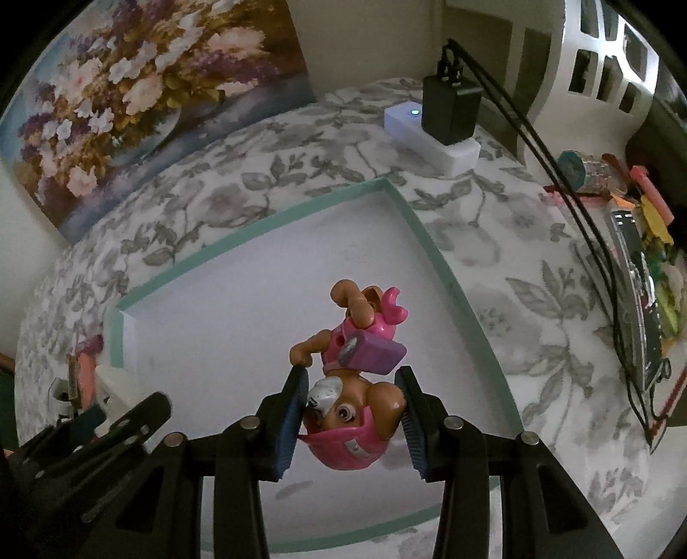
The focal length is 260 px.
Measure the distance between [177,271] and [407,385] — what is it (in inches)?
8.36

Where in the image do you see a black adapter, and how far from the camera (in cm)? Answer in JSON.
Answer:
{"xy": [442, 124], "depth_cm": 19.4}

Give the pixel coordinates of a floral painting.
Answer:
[141,99]

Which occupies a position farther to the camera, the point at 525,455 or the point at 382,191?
the point at 382,191

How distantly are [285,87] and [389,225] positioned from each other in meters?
0.299

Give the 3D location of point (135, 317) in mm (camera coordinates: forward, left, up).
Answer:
(213, 224, -15)

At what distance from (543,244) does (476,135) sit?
0.564 feet

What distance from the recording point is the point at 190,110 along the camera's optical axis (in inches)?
10.52

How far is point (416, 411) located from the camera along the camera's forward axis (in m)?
0.082

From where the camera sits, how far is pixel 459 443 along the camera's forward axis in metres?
0.064

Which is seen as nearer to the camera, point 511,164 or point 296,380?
point 296,380

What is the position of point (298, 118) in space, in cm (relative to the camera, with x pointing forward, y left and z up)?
(30.9, 7.1, 26.5)

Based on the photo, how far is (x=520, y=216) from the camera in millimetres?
205

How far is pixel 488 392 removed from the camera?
5.92 inches

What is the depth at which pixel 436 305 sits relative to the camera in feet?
0.592

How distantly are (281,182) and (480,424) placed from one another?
282 millimetres

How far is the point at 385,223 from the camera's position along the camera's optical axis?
8.32 inches

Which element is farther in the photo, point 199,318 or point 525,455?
point 199,318

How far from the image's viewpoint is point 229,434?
67mm
